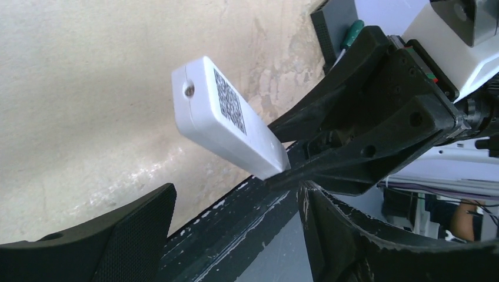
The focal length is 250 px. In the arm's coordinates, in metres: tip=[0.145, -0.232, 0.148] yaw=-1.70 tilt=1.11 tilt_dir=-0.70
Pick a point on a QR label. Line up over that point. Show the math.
QR label: at (228, 96)
Going straight down, the gripper lands at: (137, 169)
Error right in the picture ≈ -0.020 m (measured in the arm's xy plane; from this camera angle, the point appears right of the landing spot)
Error up in the picture ≈ 0.047 m
Picture right, in the arm's axes = (cos(yaw), sin(yaw)) = (cos(-1.70), sin(-1.70)) = (-0.129, -0.992)
Picture up, in the arm's axes = (-sin(yaw), cos(yaw)) = (0.992, -0.129)
Move = error right × picture right + error up × picture up = -0.020 × (-0.129, -0.992) + 0.047 × (0.992, -0.129) = (0.049, 0.014) m
Goal = tip + move = (0.145, -0.232) + (0.049, 0.014) = (0.194, -0.218) m
Distance to move = √(0.049² + 0.014²) = 0.051 m
Lined up before the move (within 0.02 m)? 0.051 ≥ 0.02, so no
